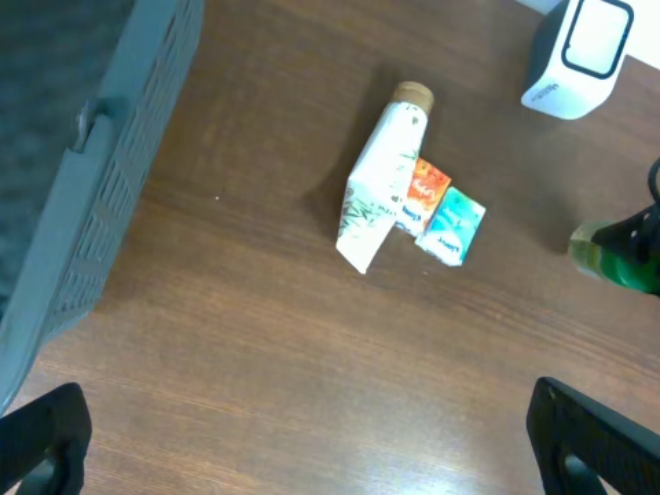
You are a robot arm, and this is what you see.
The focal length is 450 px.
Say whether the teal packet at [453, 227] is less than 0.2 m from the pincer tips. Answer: No.
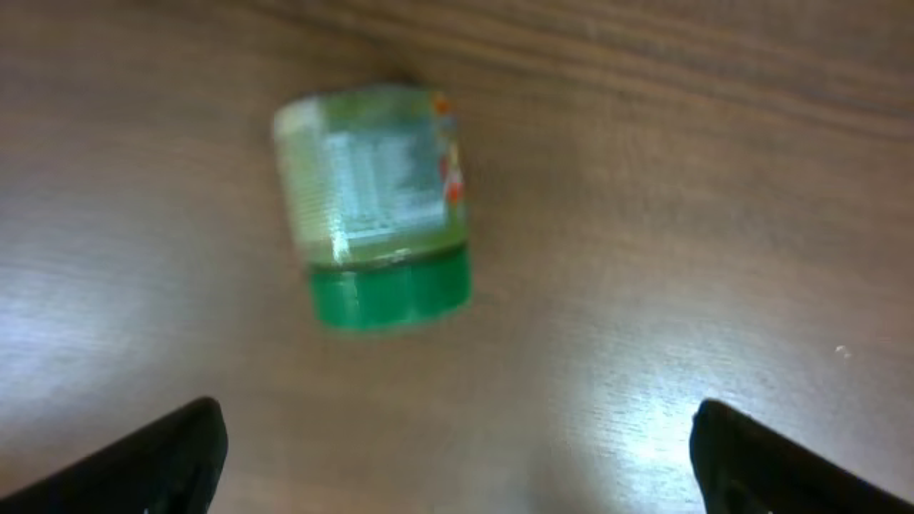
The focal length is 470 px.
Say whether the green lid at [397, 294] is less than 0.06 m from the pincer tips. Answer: No.
